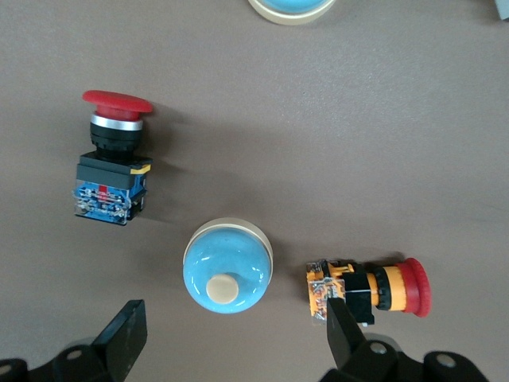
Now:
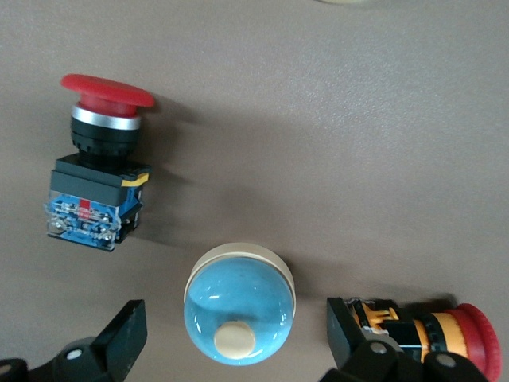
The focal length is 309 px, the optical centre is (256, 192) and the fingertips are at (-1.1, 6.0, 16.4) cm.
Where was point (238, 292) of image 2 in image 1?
[225, 254]
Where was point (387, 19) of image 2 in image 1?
[330, 35]
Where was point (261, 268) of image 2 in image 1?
[243, 236]
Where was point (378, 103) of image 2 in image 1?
[328, 100]
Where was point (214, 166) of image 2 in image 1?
[202, 157]
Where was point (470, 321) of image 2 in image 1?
[409, 269]
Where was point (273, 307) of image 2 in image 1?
[253, 266]
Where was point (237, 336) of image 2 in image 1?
[224, 286]
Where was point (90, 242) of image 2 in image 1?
[108, 219]
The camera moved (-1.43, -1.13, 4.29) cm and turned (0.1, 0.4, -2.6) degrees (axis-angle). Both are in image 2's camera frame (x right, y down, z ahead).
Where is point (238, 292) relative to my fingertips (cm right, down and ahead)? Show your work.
Match in image 1: (225, 254)
Lens distortion: small
Corrected for the turn = (225, 254) rotated by (-0.1, -0.4, 2.6) degrees = (220, 253)
Shift in y = 253 − 292 = -39 px
Pixels from centre = 253 − 192 = 61 px
Depth = (focal length × move down − pixels from centre × move ahead) ÷ shift = (309 × (-1.13) − 61 × 4.29) ÷ (-39) = (-349.17 − 261.69) ÷ (-39) = -610.86 ÷ (-39) = 15.7 cm
Right of the camera = (x − centre x) × depth ÷ focal length = (238 − 256) × 15.7 ÷ 309 = -0.9 cm
Down from the camera = (y − centre y) × depth ÷ focal length = (292 − 192) × 15.7 ÷ 309 = 5.1 cm
From the fingertips = (right, down, depth) − fingertips = (-0.9, 5.1, 15.7) − (-1.1, 6.0, 16.4) = (0.2, -0.9, -0.7) cm
Between the fingers? yes
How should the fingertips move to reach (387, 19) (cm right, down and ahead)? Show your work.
Match in image 1: (330, 35)
Lens distortion: small
Corrected for the turn = (330, 35) rotated by (-0.1, -0.4, 2.6) degrees = (335, 39)
Shift in x = 335 − 387 = -52 px
Pixels from centre = 335 − 256 = 79 px
Depth = (focal length × move right − pixels from centre × move ahead) ÷ shift = (309 × (-1.43) − 79 × 4.29) ÷ (-52) = (-441.87 − 338.91) ÷ (-52) = -780.78 ÷ (-52) = 15.0 cm
Right of the camera ≈ 6.5 cm
Down from the camera ≈ -8.5 cm
From the fingertips = (right, down, depth) − fingertips = (6.5, -8.5, 15.0) − (-1.1, 6.0, 16.4) = (7.6, -14.5, -1.4) cm
Between the fingers? no
